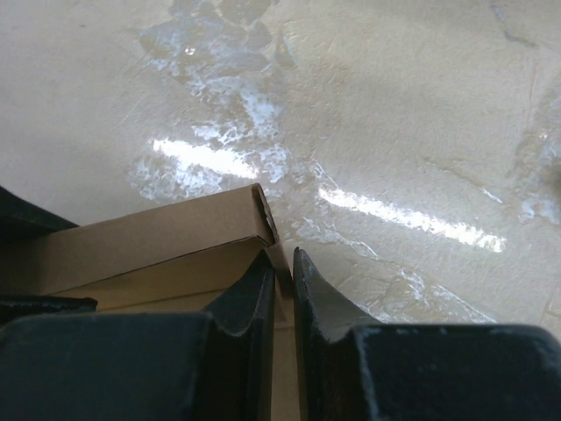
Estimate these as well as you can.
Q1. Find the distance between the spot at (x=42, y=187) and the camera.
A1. about 209 mm

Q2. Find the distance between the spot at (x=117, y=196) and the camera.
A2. about 202 mm

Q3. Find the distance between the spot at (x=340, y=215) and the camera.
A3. about 185 mm

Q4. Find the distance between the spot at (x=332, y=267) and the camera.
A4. about 183 mm

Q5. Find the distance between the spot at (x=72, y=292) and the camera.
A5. about 126 mm

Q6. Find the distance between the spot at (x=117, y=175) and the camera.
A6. about 203 mm

